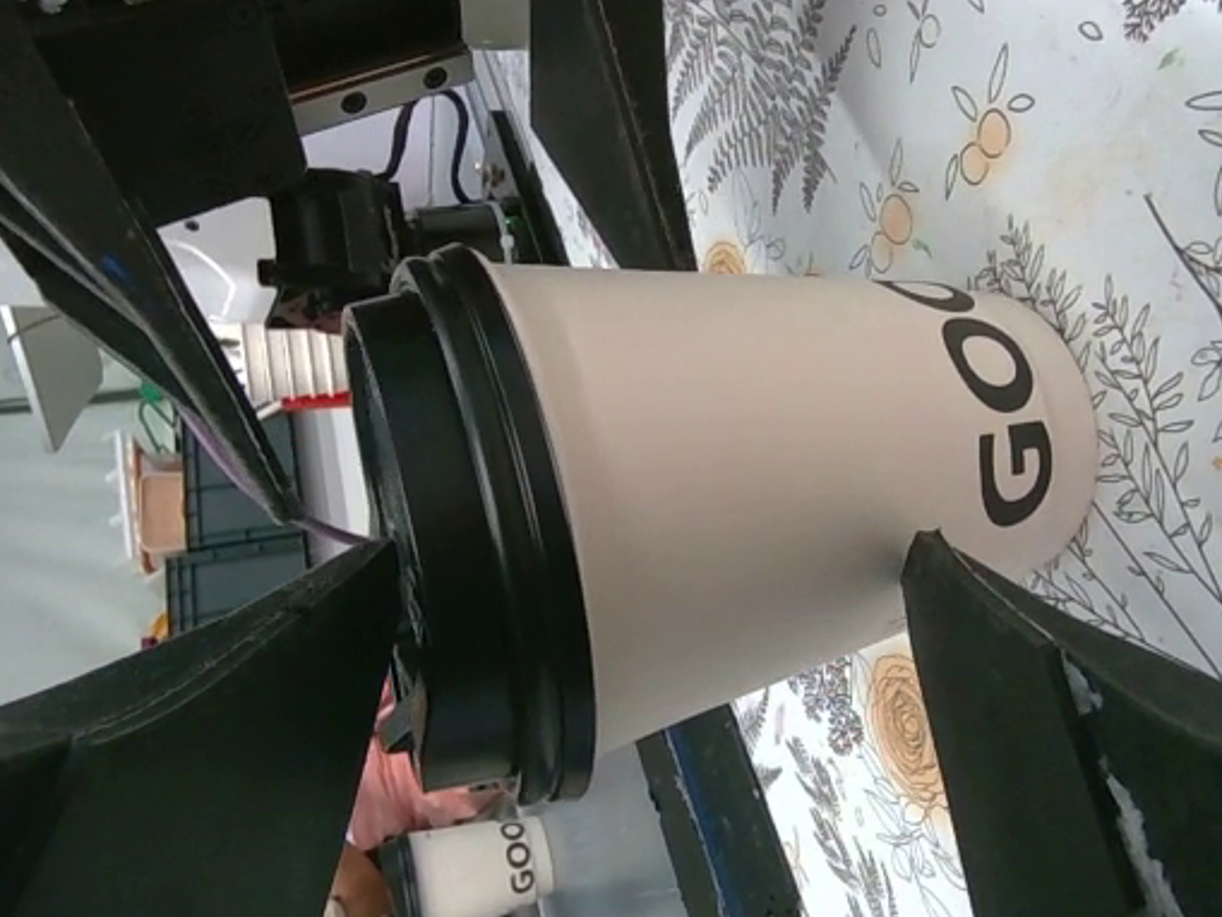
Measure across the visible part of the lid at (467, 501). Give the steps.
Real size ≈ 8.2 cm
Endpoints: (424, 258), (521, 799)
Size in the image = √((521 − 424)² + (799 − 258)²) = 550 px
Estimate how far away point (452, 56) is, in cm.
21.7
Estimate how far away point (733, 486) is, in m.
0.132
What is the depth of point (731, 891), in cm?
37.9
